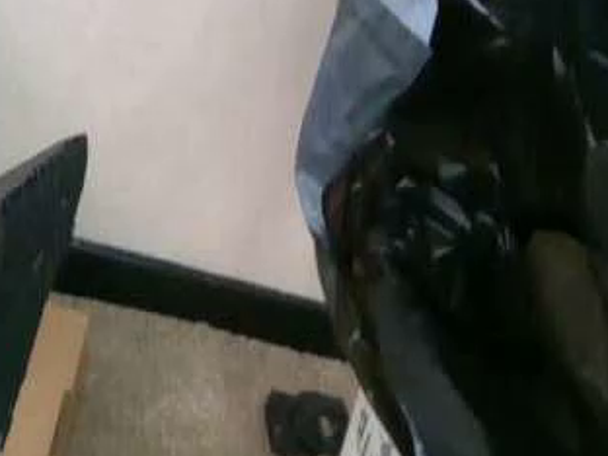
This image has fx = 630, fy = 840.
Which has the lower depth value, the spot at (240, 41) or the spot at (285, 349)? the spot at (240, 41)
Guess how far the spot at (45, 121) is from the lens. about 0.541m
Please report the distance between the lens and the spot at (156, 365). about 0.596m
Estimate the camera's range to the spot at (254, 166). about 0.574m
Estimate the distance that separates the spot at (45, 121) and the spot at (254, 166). about 0.185m
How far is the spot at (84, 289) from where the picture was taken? about 0.610m
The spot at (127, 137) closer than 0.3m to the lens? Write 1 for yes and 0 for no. 0
